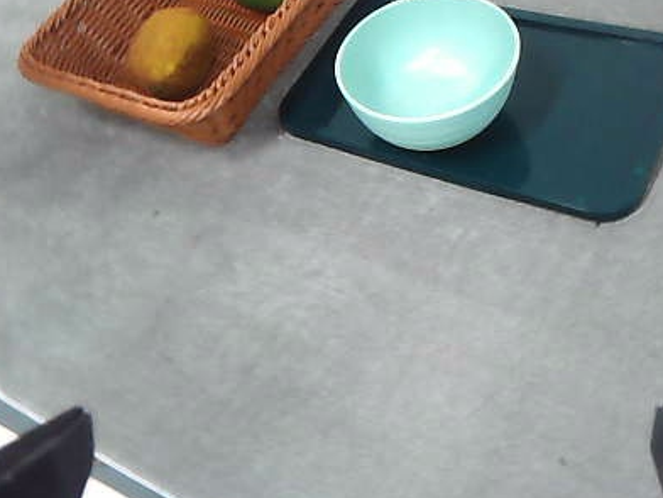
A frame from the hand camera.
[request] The dark tray @ column 611, row 99, left or right of the fingertips, and how much?
[reply] right: 15.9 centimeters
[request] From the tips of the fingers, how far forward along the approach axis is the dark tray @ column 611, row 99?
[reply] 40.6 centimeters
[request] Along the gripper's pointing direction, would the bowl @ column 430, row 70 lie beyond a 20 centimeters advance?
[reply] yes
[request] To grab the bowl @ column 430, row 70, do I steer left or right?
[reply] right
